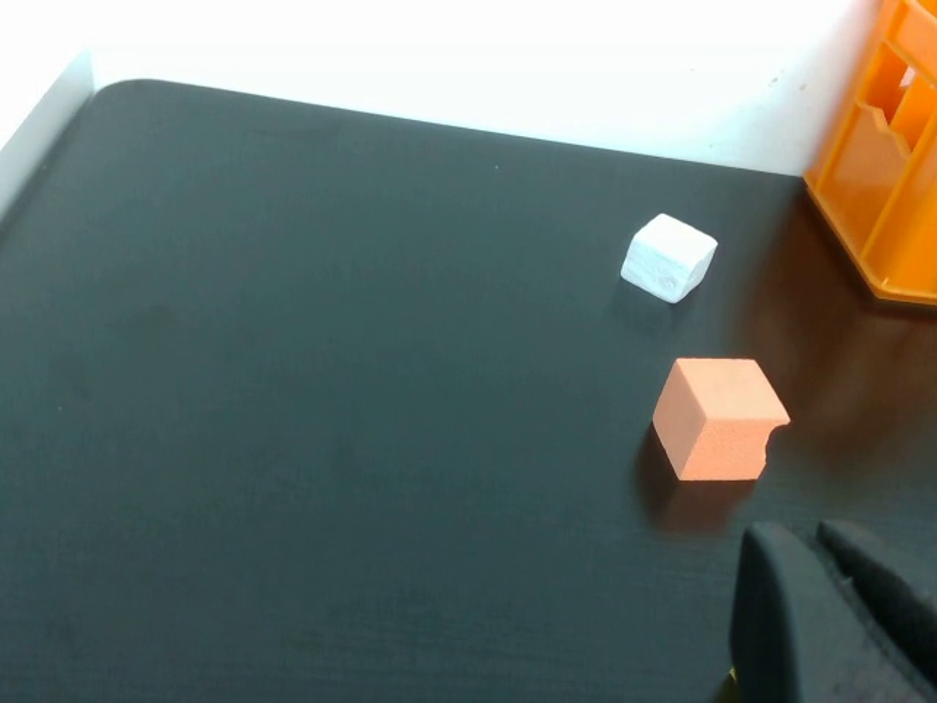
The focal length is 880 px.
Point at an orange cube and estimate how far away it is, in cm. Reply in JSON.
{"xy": [716, 419], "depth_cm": 34.7}
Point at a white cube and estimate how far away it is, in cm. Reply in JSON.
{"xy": [669, 257], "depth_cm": 46.0}
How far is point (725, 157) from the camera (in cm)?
61.3
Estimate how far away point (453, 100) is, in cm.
58.8
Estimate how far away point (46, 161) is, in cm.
48.9
